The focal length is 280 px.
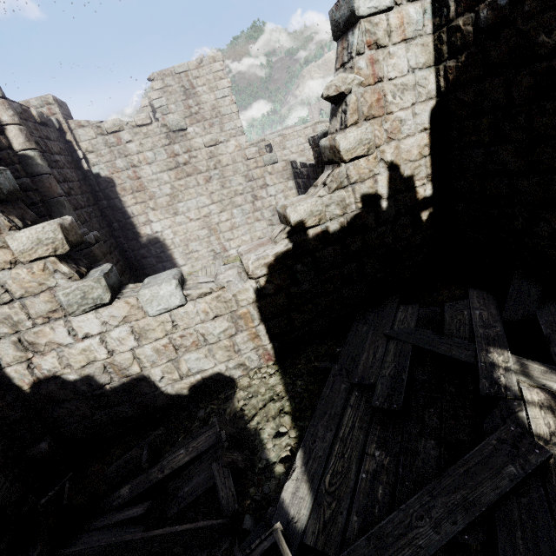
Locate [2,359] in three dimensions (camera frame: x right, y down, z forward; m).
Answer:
(-4.32, 1.27, 4.36)

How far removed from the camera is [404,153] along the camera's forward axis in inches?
203

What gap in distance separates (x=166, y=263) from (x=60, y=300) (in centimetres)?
950

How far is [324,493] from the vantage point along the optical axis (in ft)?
10.0

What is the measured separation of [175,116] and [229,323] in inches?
618

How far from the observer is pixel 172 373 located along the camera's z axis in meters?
5.18

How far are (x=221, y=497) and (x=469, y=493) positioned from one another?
273 centimetres

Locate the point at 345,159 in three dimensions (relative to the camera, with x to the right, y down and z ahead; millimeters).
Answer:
(1173, -2066, 4844)

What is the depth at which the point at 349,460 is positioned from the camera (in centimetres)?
328

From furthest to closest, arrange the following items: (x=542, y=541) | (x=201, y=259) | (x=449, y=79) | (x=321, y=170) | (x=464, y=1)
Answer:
(x=201, y=259) → (x=321, y=170) → (x=449, y=79) → (x=464, y=1) → (x=542, y=541)

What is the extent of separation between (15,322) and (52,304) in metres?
0.59

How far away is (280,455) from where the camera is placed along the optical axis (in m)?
3.85

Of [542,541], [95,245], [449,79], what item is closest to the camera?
[542,541]

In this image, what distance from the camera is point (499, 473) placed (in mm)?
2555

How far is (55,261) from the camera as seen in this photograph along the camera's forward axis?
4.16 m

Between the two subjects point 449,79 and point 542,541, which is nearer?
point 542,541

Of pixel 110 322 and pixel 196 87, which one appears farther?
pixel 196 87

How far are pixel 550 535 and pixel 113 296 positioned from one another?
5619mm

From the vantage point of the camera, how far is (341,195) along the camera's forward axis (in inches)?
199

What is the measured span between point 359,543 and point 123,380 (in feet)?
14.1

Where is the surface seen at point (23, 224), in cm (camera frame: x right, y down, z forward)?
(-382, -80, 418)

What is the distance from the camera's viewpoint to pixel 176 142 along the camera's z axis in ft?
39.7

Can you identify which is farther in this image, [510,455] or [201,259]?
[201,259]
